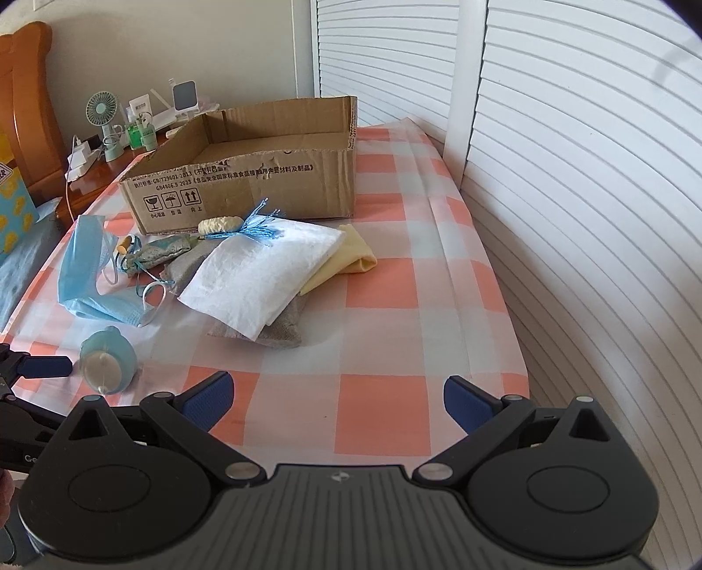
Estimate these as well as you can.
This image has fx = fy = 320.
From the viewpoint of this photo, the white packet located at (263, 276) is 230 mm away.
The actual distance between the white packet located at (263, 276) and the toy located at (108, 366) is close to 130 mm.
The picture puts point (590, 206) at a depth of 245 mm.
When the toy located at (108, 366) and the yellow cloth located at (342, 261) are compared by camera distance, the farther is the yellow cloth.
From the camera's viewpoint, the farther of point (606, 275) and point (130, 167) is point (130, 167).
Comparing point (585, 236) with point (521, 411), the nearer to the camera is point (521, 411).
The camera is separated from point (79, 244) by 226 mm.
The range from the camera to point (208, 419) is 106 mm.
